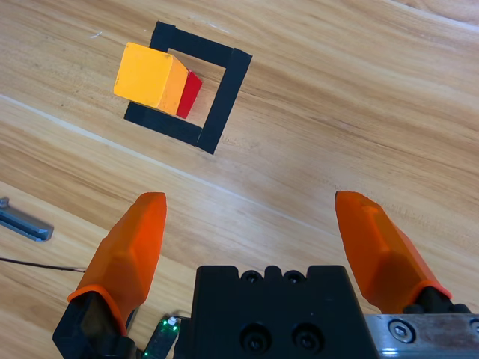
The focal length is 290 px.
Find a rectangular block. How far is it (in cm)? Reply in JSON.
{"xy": [193, 82], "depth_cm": 26.5}
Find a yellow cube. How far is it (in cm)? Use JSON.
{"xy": [152, 76], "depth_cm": 21.5}
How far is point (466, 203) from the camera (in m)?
0.27
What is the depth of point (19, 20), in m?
0.31
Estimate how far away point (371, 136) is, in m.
0.27
